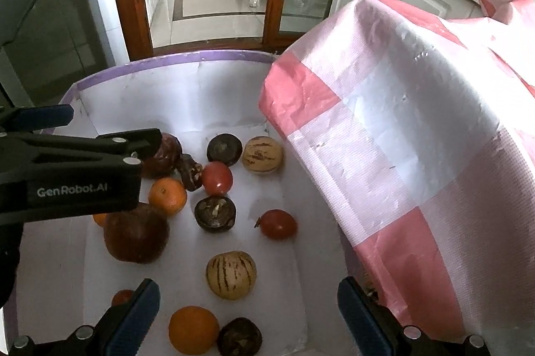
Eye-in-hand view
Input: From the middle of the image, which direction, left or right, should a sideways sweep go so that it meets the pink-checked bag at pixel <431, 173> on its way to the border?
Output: Right
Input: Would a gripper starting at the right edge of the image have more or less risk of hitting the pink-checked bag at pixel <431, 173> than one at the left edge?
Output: More
